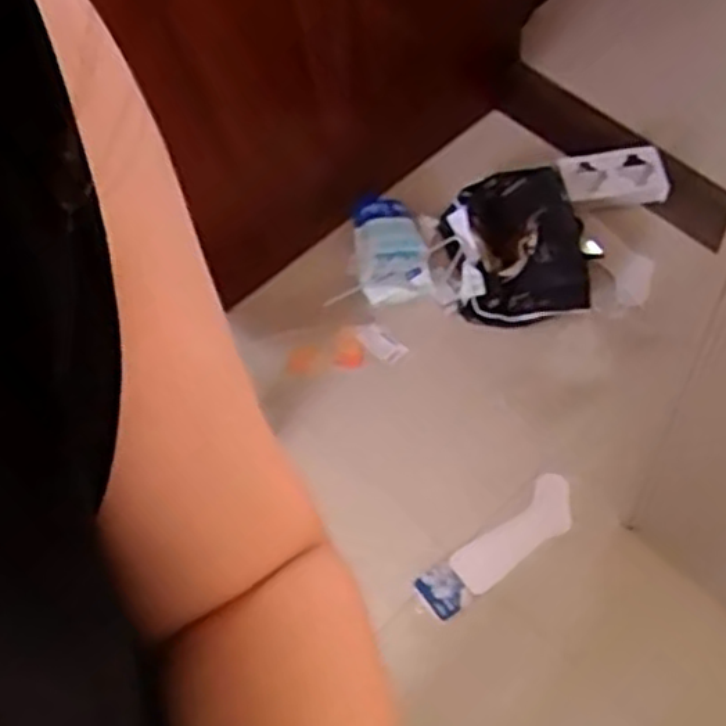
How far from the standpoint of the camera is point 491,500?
1.51 m

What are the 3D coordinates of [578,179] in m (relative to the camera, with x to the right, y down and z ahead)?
(0.457, -0.386, 1.855)

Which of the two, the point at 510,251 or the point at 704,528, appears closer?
the point at 704,528

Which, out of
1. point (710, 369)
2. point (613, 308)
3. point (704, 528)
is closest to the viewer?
point (710, 369)

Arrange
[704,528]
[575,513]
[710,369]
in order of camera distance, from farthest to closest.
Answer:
[575,513] → [704,528] → [710,369]

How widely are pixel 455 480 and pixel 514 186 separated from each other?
25.27 inches

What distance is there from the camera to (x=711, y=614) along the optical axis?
53.14 inches

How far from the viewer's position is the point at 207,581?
0.33 meters

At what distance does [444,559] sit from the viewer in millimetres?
1456

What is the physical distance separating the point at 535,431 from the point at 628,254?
443 mm

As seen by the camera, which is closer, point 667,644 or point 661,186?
point 667,644

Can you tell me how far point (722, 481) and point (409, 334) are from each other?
2.217ft

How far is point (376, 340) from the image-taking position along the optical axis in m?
1.71

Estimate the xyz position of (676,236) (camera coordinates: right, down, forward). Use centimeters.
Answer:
(64.3, -25.9, 176.8)

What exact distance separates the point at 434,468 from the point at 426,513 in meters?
0.09

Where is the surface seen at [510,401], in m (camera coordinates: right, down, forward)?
(0.278, 0.072, 1.628)

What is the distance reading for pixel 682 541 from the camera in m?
1.36

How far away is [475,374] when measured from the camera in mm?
1668

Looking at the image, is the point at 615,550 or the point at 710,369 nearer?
the point at 710,369

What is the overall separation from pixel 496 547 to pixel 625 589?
0.751 ft

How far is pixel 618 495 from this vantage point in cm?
143.2

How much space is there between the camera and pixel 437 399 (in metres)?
1.64

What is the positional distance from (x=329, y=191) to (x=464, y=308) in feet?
1.96
